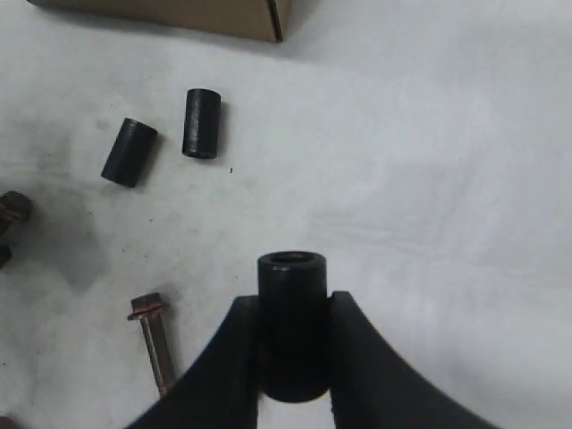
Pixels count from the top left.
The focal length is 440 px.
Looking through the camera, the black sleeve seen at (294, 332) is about 106 millimeters away.
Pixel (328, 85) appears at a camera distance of 238 millimeters.
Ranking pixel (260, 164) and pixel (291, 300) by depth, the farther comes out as pixel (260, 164).
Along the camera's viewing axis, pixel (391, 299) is 224 millimeters out.
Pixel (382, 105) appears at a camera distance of 235 millimeters.
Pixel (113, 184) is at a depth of 239 millimeters.
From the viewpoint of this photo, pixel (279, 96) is 239 millimeters away.
